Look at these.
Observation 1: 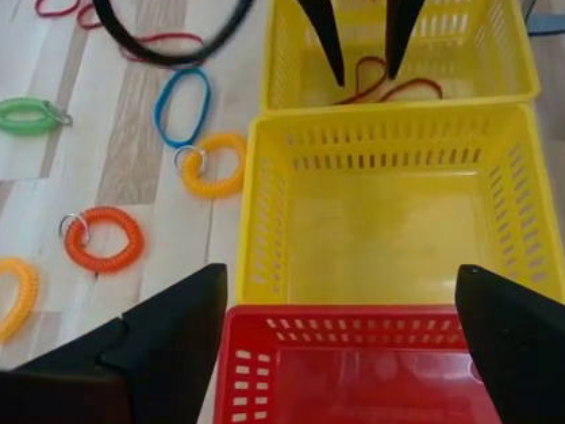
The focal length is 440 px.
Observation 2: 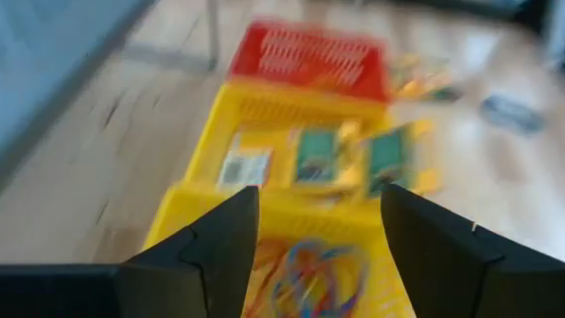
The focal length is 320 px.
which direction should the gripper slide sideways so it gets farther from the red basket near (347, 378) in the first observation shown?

Left.

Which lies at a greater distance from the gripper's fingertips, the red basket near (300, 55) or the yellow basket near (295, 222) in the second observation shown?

The red basket.

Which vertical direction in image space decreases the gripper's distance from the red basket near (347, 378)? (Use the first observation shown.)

Down.

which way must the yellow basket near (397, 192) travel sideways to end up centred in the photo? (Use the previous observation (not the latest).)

Left.

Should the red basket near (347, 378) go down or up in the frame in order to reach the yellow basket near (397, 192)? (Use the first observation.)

Up.

